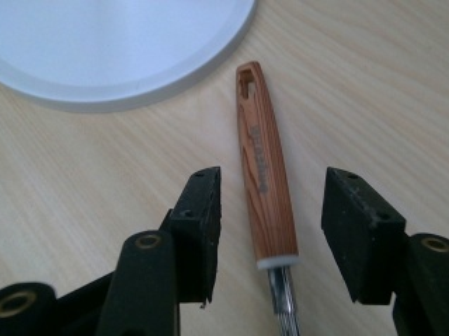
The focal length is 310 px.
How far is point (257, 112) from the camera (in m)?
0.175
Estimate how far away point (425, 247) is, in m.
0.067
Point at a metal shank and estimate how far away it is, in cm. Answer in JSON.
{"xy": [284, 301], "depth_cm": 14.6}
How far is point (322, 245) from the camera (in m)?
0.164
